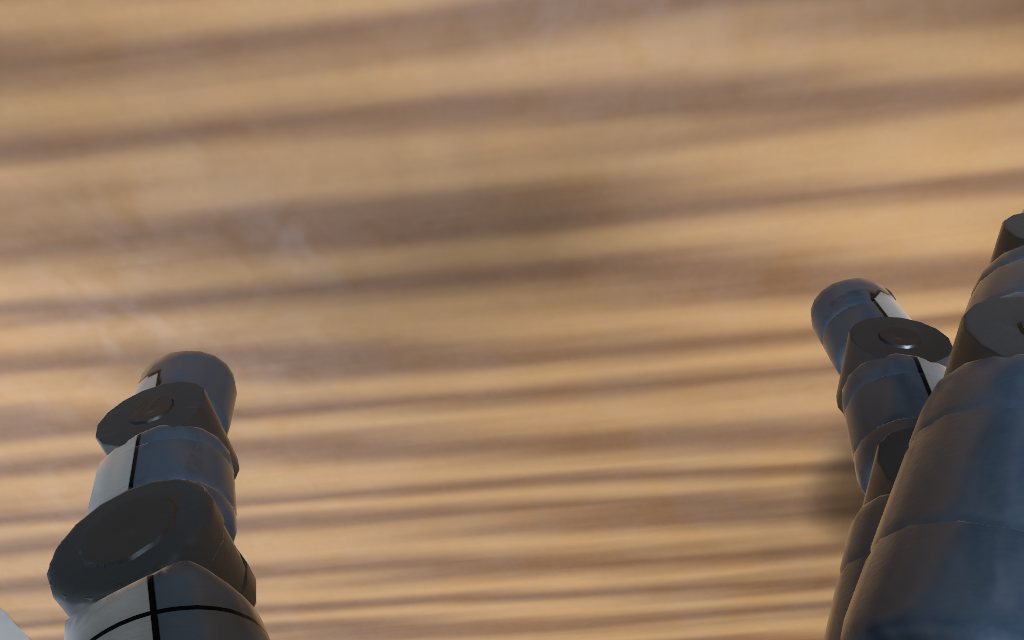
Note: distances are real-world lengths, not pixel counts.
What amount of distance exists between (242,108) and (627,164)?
17.8cm

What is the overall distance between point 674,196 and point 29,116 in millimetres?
299

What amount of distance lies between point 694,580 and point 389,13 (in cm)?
42.2

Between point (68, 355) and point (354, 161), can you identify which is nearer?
point (354, 161)

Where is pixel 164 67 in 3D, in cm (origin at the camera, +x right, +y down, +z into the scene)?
(-15.0, -10.9, 25.5)

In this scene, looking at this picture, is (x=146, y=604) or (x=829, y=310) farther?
(x=829, y=310)

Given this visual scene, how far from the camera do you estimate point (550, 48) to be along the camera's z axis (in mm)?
254

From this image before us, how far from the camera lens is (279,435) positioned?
36.2 cm

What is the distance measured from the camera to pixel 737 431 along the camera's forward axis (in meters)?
0.37

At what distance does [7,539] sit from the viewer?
40.5 centimetres

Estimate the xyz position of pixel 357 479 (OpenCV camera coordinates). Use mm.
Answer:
(-100, 103, 382)

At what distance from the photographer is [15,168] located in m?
0.28

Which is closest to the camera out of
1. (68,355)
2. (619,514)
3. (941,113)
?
(941,113)

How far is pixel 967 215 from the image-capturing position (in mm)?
297

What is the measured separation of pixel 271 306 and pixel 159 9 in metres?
0.14

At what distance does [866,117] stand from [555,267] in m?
0.16

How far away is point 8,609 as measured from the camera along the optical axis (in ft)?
1.46

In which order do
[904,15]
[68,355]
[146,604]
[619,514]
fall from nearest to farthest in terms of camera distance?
[146,604] → [904,15] → [68,355] → [619,514]

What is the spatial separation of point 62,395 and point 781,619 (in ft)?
1.74

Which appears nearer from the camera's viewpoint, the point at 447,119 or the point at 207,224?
the point at 447,119

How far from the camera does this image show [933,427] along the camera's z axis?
6.0 cm

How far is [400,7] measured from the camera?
24.5 centimetres

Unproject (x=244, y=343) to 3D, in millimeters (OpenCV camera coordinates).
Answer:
(-149, 13, 327)
